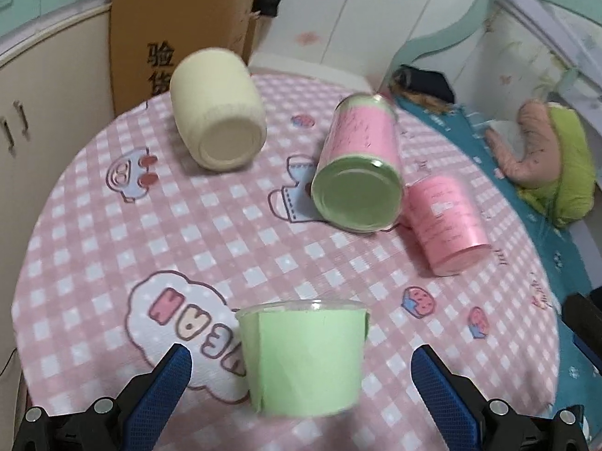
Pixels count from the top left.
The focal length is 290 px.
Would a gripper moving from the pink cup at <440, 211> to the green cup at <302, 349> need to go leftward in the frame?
yes
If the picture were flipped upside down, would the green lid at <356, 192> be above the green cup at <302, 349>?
no
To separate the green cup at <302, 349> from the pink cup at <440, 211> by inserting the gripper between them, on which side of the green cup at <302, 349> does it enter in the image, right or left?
right
